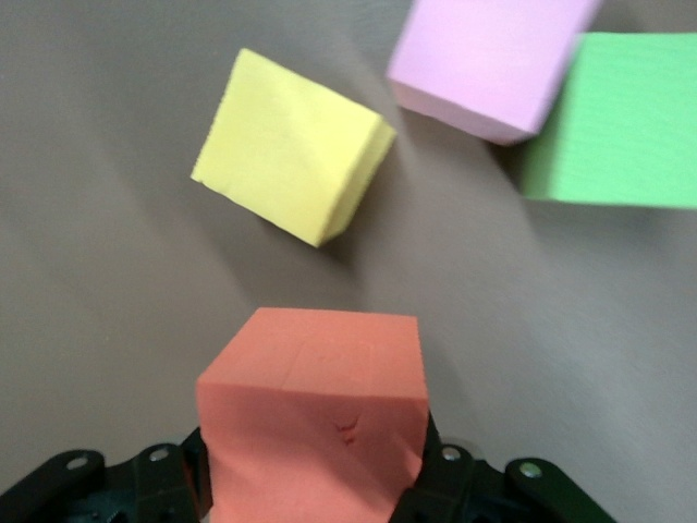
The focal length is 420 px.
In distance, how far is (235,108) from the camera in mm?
175

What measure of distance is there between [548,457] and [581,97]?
20.0 centimetres

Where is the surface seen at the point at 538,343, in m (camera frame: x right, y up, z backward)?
(0.104, -0.043, -0.233)

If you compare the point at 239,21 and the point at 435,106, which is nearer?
the point at 435,106

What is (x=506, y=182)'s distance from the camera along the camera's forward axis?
0.717 ft

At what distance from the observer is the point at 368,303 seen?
245mm

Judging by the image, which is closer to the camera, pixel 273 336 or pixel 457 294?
pixel 273 336

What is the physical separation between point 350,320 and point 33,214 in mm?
242

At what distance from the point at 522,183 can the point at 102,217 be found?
249 mm

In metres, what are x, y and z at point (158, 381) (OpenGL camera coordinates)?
(-0.130, -0.078, -0.282)

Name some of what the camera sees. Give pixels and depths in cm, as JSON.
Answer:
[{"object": "yellow cube", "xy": [293, 162], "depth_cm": 17.4}]

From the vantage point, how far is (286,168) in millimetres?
175

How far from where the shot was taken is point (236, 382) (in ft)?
0.37

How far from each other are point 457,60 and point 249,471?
156 mm

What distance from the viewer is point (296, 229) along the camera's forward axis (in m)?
0.18

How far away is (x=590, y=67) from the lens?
15.0cm

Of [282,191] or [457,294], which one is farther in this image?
[457,294]

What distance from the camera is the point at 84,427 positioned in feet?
0.99
